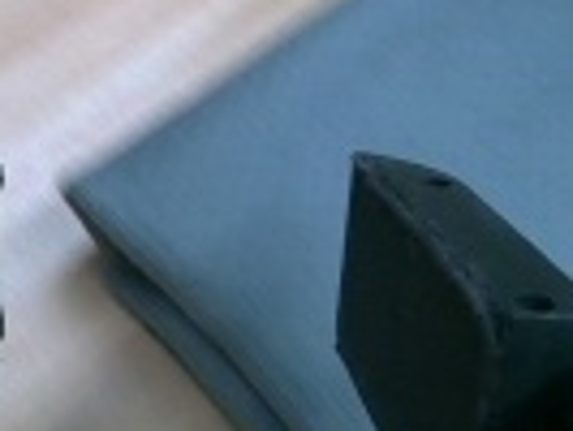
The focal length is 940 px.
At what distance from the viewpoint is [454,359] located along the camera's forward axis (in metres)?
0.08

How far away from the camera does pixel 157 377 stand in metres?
0.13

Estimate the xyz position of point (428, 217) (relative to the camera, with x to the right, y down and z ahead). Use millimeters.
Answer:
(12, 0, 89)

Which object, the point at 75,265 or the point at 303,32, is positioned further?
the point at 303,32

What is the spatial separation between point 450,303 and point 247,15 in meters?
0.10

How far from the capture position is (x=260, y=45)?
0.17 metres

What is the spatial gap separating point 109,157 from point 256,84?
0.098 ft

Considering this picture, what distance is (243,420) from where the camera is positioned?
132mm

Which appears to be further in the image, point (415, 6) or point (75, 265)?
point (415, 6)

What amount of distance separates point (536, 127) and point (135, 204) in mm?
74

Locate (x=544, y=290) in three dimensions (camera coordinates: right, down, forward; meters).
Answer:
(0.019, 0.006, 0.079)

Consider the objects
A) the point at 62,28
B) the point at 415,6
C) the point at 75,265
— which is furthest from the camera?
the point at 415,6

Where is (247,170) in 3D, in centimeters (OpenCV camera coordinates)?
(-0.7, -0.7, 14.8)

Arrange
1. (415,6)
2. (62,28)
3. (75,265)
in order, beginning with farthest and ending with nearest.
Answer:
(415,6) > (62,28) > (75,265)

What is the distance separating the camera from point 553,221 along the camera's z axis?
159 millimetres

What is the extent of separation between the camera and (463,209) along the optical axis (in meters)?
0.09

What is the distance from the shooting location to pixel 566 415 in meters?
0.08

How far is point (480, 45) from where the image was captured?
17.9 centimetres

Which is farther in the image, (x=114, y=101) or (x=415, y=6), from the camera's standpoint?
(x=415, y=6)

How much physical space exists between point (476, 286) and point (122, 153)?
79 millimetres

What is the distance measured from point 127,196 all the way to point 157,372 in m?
0.03

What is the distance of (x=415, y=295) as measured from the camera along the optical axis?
0.286 feet
